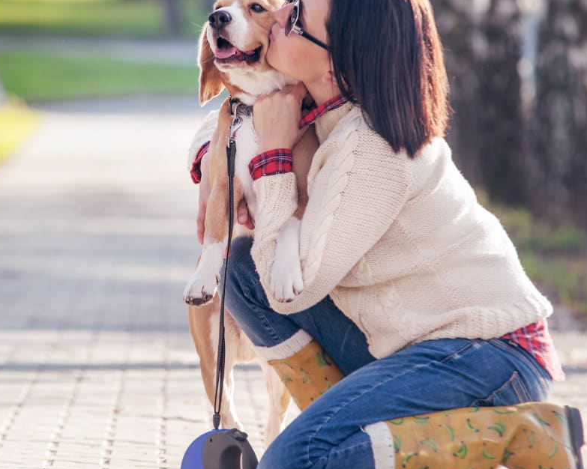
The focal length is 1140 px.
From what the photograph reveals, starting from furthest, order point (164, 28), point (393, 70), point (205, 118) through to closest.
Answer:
point (164, 28), point (205, 118), point (393, 70)

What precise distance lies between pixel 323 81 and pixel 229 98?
0.55 m

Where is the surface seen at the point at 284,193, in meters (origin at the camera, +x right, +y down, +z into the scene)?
(-0.03, -0.13, 3.68)

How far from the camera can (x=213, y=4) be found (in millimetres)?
4190

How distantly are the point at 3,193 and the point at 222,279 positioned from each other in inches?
446

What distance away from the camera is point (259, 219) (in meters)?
3.71

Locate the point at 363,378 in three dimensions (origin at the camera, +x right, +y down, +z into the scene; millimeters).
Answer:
(216, 447, 3521)

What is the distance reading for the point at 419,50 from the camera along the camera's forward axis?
139 inches

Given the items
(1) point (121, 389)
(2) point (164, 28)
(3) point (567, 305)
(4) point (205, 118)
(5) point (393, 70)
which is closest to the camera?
(5) point (393, 70)

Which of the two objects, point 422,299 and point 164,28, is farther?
point 164,28

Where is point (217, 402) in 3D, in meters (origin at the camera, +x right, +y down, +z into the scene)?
(-0.26, 0.58, 3.91)

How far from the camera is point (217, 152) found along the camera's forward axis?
13.6ft

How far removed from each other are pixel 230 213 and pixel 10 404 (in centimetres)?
198

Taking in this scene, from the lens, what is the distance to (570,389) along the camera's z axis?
19.7 ft

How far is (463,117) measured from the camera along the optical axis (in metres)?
12.2

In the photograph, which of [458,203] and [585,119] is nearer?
[458,203]

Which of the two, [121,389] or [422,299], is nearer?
[422,299]

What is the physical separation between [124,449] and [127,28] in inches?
1942

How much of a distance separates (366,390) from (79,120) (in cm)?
2281

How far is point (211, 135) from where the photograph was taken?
443cm

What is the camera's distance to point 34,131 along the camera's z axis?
2260cm

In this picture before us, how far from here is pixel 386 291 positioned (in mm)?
3626

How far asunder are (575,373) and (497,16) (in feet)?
21.4
